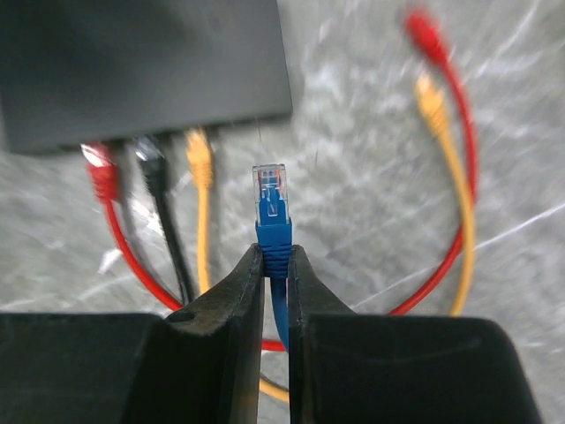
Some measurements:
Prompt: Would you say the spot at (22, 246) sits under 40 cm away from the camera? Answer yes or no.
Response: Yes

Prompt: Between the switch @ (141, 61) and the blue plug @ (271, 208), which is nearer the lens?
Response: It's the blue plug.

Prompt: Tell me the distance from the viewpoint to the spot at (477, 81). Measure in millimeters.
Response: I'd say 227 mm.

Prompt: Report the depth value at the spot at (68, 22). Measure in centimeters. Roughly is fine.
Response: Its depth is about 18 cm.

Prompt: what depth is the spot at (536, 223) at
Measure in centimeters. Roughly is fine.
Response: 23 cm from the camera.

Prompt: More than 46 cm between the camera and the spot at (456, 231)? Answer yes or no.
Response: No

